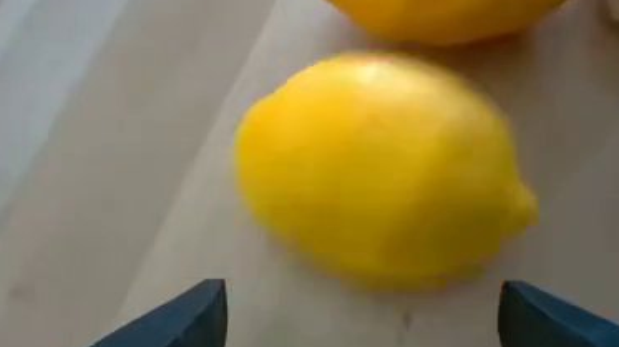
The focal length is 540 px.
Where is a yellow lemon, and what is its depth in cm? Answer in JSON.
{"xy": [380, 165], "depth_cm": 11.3}
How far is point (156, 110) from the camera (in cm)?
16.6
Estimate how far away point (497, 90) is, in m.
0.159
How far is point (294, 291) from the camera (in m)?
0.145
